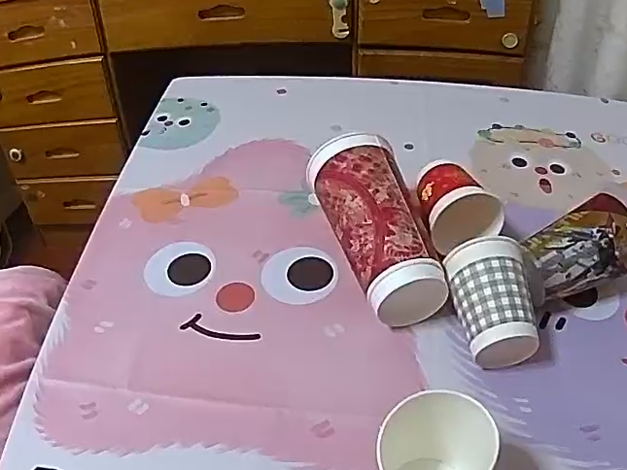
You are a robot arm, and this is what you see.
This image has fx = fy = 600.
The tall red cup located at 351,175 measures 6.9 cm across.
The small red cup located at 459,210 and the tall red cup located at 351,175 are 10.3 cm apart.
